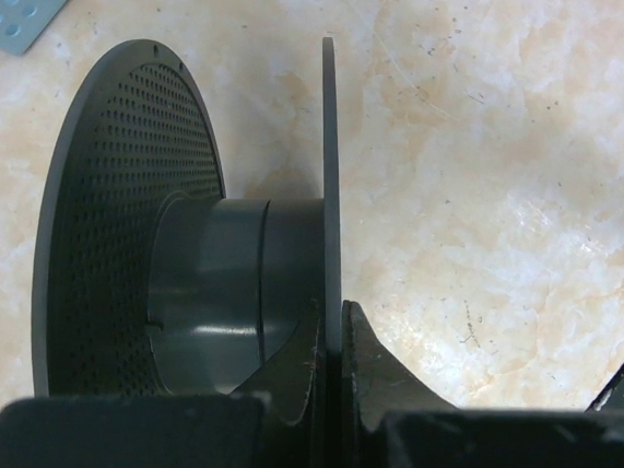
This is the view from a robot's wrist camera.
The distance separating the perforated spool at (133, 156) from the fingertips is 8.2 centimeters.
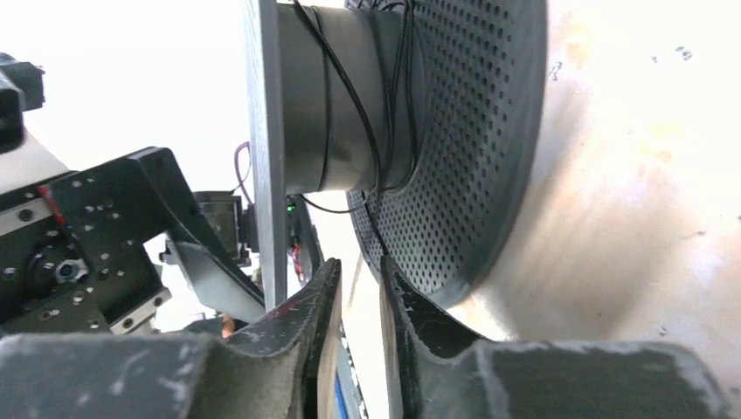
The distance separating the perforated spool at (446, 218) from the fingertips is 3.8 centimeters.
